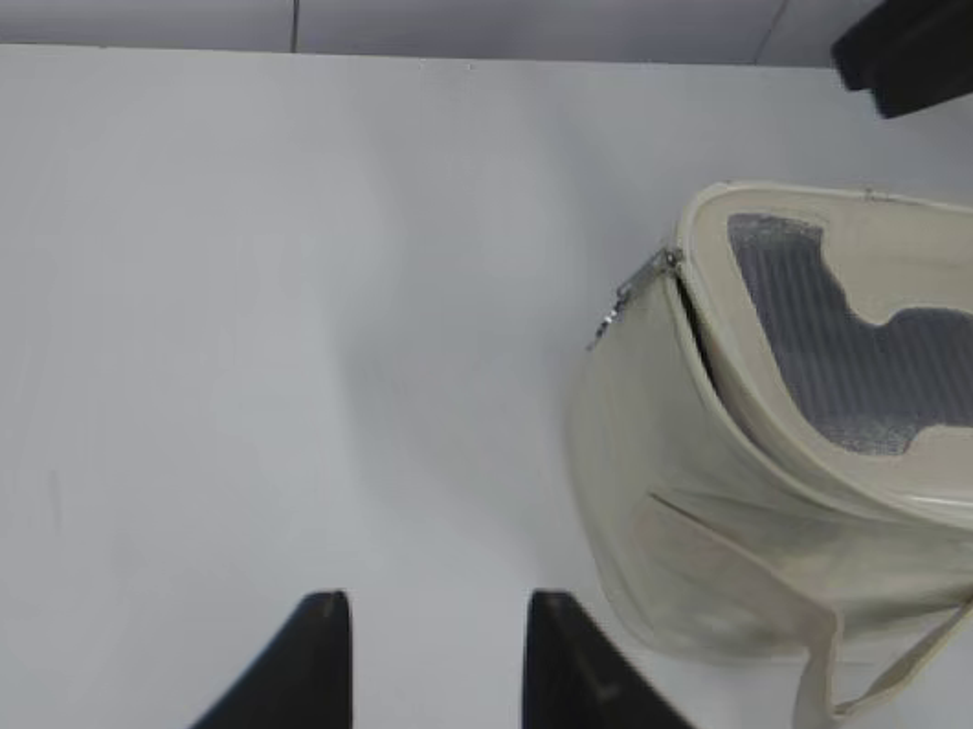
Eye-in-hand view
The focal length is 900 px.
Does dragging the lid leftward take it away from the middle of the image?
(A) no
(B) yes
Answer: A
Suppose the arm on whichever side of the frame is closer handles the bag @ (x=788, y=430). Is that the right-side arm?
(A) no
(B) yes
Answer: B
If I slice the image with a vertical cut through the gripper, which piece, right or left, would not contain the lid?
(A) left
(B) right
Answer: A
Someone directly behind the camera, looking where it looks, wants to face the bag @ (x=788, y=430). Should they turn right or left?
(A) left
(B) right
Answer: B
